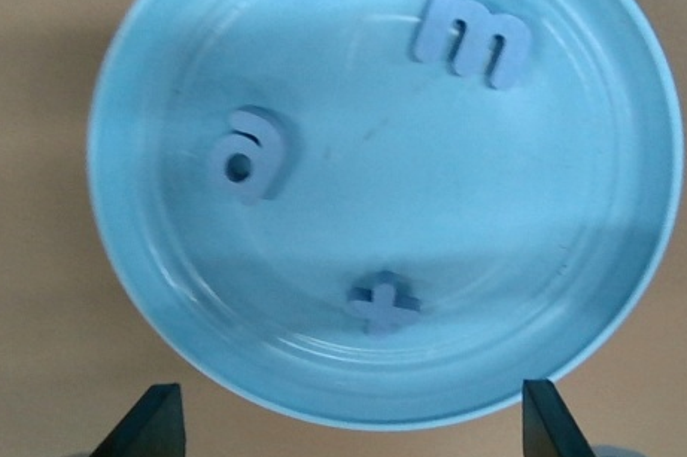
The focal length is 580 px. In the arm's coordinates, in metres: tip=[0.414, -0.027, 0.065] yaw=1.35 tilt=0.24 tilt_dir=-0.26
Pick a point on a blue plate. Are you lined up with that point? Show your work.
Blue plate: pixel (385, 128)
Going straight down, the gripper lands at: (362, 276)
Gap right in the picture ≈ 0.010 m
Gap up in the picture ≈ 0.060 m
Picture right, in the arm's axes = (cos(yaw), sin(yaw)) = (cos(1.35), sin(1.35)) = (0.219, 0.976)
Picture up, in the arm's axes = (-sin(yaw), cos(yaw)) = (-0.976, 0.219)
Move = gap right * picture right + gap up * picture up = 0.010 * (0.219, 0.976) + 0.060 * (-0.976, 0.219) = (-0.056, 0.023) m
Target = tip + move = (0.414, -0.027) + (-0.056, 0.023) = (0.358, -0.004) m
Distance to move = sqrt((-0.056)^2 + 0.023^2) = 0.061 m
Lined up (within 0.02 m)? 0.061 >= 0.02, so no
